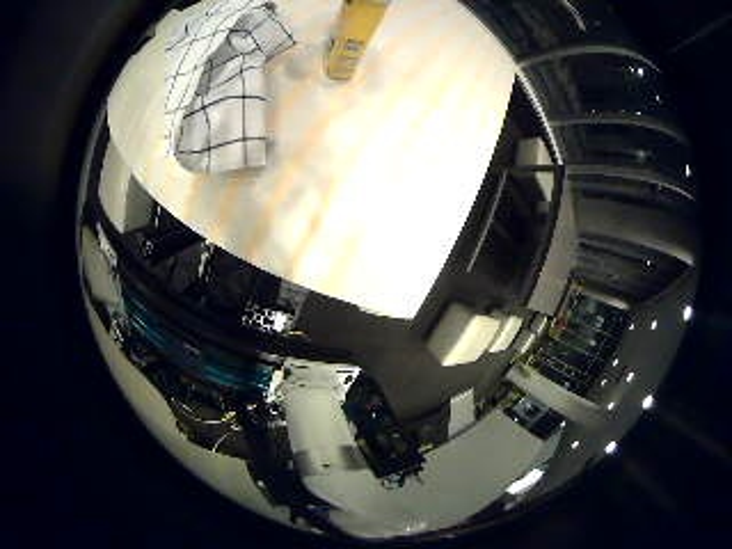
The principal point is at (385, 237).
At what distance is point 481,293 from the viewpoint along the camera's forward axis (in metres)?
1.355

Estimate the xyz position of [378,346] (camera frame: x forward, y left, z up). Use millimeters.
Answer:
(1168, 74, -909)

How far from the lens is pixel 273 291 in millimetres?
268

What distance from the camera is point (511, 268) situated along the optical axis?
5.758ft

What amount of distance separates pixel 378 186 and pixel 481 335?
157.3 centimetres

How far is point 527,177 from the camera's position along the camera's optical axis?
1.289 metres

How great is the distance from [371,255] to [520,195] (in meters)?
2.050

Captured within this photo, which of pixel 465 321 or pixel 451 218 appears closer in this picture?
pixel 451 218

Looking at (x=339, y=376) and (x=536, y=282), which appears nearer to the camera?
(x=339, y=376)

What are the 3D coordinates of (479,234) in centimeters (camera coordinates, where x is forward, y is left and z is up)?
(123.9, -70.0, -4.8)

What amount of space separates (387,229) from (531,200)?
2.311 m

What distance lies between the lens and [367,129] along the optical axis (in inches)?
9.91

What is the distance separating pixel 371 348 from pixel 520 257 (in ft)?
6.489

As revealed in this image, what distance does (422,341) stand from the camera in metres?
1.342

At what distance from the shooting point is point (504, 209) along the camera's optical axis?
1.499m

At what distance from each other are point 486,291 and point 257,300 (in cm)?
190.8

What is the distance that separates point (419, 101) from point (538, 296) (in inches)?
48.92

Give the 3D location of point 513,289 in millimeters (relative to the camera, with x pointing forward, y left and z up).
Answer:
(1891, -1650, -806)

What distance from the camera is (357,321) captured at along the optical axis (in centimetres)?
106.7

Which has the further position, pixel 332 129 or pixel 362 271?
pixel 362 271

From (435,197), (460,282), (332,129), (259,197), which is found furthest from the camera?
(460,282)

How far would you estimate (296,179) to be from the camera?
0.728 feet

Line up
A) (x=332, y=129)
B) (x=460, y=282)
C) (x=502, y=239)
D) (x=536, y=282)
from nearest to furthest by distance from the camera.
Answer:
(x=332, y=129), (x=536, y=282), (x=460, y=282), (x=502, y=239)
